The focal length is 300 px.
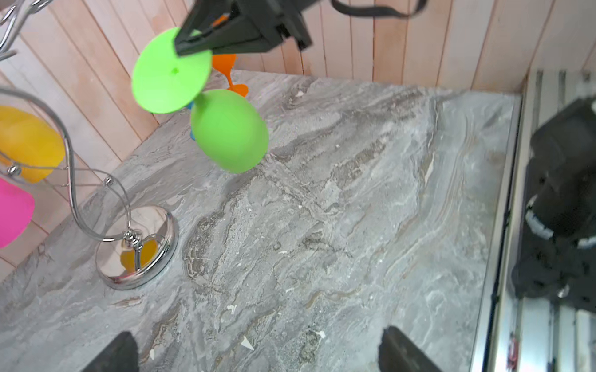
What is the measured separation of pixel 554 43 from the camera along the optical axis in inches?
22.46

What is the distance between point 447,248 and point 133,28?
746 millimetres

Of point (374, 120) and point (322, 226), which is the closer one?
point (322, 226)

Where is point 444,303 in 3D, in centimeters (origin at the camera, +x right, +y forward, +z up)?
(16.6, 38.0, -12.8)

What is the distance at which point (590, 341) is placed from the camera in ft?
1.13

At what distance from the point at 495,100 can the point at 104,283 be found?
2.415 ft

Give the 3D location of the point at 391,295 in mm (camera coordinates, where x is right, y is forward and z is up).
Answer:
(111, 392, -125)

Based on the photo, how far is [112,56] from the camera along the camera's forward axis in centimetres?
61.2

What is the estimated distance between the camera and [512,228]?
42.5 centimetres

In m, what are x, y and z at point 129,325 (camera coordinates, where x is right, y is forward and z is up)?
(-0.247, 0.411, -0.190)

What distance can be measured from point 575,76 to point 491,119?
0.553 feet

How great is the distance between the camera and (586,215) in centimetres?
35.3

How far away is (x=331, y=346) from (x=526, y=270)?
236mm

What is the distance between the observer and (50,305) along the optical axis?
0.45 metres

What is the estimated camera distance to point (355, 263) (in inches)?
16.64

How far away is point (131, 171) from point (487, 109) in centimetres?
70.7

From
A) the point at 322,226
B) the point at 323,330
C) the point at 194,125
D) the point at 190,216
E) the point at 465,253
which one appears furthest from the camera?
the point at 190,216

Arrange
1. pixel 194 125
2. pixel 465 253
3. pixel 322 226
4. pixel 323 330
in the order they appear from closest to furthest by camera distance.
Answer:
1. pixel 194 125
2. pixel 323 330
3. pixel 465 253
4. pixel 322 226

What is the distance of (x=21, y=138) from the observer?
0.36 metres

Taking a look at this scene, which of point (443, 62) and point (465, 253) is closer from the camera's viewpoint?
point (465, 253)

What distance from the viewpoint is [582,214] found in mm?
354

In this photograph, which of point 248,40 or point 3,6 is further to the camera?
point 3,6

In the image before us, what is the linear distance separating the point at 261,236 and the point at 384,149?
25.7cm
